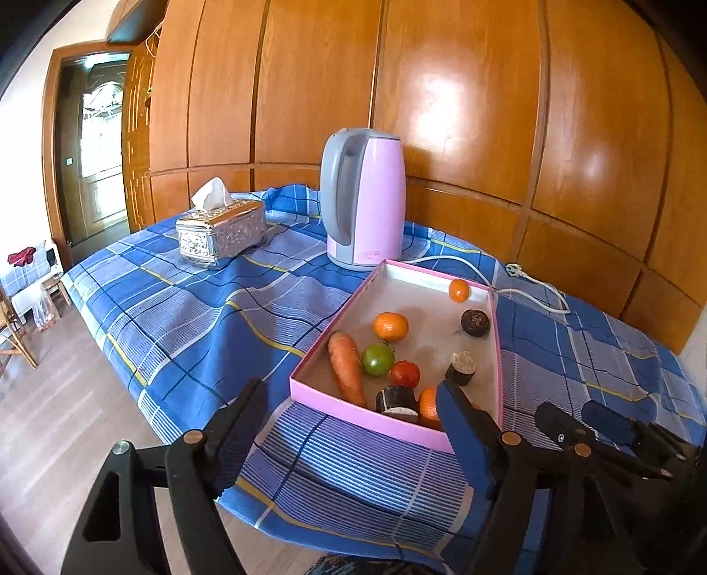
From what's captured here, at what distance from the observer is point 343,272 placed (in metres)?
0.475

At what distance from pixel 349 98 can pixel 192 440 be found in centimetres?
71.9

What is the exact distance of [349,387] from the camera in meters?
0.231

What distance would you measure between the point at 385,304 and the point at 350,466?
24.6cm

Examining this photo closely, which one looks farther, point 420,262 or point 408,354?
point 420,262

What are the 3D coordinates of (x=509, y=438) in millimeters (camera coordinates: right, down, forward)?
(51, 42, 68)

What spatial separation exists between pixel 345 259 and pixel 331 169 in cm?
16.8

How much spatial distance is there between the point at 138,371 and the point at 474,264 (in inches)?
25.01

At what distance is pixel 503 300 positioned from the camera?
417mm

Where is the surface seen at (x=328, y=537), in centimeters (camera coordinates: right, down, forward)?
(-1.4, 14.7, 12.6)

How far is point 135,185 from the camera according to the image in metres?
1.632

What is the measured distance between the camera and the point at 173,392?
228 millimetres

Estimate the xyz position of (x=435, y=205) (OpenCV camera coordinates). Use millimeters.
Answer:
(197, -237, 579)

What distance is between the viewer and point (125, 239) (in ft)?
1.997

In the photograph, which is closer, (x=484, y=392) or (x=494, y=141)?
(x=484, y=392)

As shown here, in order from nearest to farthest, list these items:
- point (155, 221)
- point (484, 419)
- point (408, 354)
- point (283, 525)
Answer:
1. point (484, 419)
2. point (283, 525)
3. point (408, 354)
4. point (155, 221)

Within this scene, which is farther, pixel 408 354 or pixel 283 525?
pixel 408 354

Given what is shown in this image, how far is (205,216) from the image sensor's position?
1.419 ft

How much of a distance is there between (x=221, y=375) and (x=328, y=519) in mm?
156

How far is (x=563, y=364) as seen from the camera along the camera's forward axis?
1.017 ft

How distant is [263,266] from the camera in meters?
0.481

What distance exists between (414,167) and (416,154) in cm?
3.4

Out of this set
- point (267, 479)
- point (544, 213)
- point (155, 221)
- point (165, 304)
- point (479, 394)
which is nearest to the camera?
point (267, 479)
